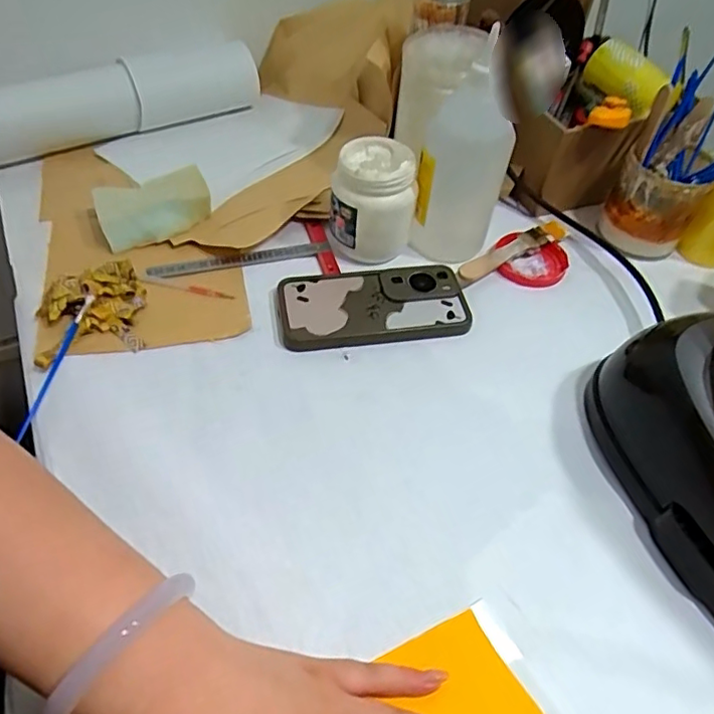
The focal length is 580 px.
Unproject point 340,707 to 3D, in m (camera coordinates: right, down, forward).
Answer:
(-0.008, 0.177, 0.295)

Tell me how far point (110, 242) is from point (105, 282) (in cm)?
6.1

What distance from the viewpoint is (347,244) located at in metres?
0.54

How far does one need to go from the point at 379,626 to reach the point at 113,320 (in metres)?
0.32

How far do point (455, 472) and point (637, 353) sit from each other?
0.520 ft

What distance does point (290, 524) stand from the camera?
0.39m

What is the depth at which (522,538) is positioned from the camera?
390mm

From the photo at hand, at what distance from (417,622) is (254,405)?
194 mm

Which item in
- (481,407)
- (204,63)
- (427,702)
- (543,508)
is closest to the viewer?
(427,702)

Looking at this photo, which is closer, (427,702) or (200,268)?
(427,702)

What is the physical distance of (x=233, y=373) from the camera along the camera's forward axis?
46.6cm

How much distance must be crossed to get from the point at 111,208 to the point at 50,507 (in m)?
0.34

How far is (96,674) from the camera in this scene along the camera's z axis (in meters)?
0.26

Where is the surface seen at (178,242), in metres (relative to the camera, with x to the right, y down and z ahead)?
(-0.170, -0.109, 0.556)

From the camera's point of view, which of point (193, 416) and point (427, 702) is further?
point (193, 416)

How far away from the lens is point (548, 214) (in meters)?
0.62

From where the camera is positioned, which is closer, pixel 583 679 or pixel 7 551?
pixel 7 551

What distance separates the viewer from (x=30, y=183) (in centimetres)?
64.2

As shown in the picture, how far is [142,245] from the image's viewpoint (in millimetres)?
549

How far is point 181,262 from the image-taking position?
1.773ft

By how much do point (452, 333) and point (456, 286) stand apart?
2.01 inches

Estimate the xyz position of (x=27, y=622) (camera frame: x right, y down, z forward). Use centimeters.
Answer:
(-14.5, 11.7, 25.7)

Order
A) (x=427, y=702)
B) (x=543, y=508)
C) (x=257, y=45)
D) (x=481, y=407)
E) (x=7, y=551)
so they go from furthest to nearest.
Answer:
(x=257, y=45)
(x=481, y=407)
(x=543, y=508)
(x=427, y=702)
(x=7, y=551)
